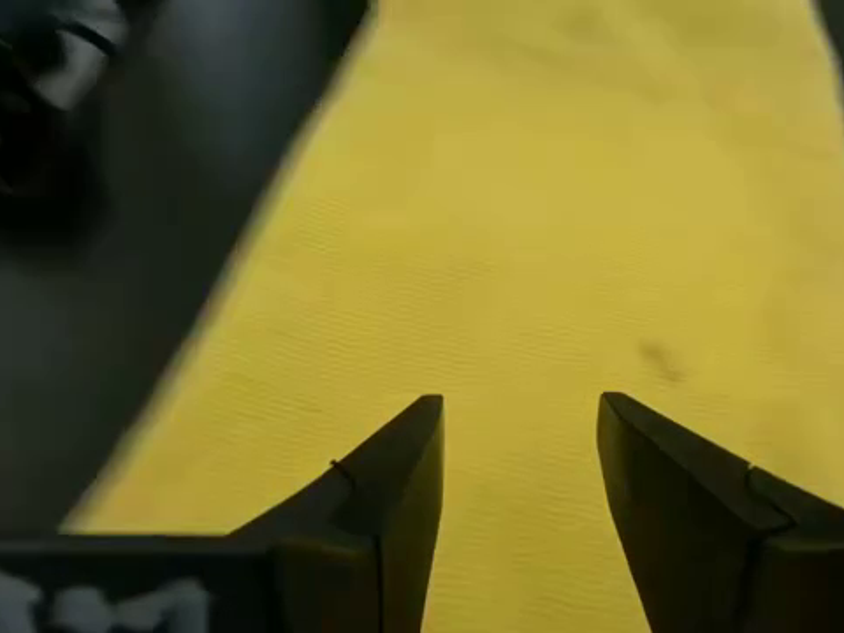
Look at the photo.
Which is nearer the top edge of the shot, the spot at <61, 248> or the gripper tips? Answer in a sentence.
The spot at <61, 248> is closer to the top edge than the gripper tips.

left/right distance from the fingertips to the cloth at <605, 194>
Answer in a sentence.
The lateral offset of the cloth at <605, 194> from the gripper fingertips is 4.0 centimeters to the right.

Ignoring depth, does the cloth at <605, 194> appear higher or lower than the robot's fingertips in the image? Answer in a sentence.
The cloth at <605, 194> is higher in the image.

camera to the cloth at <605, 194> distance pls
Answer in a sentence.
Measured from the camera, the cloth at <605, 194> is 20.7 centimeters away.

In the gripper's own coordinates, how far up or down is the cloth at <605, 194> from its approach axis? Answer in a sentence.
In the gripper's frame, the cloth at <605, 194> sits relative to its pointing line, up or down, at 2.6 centimeters up.

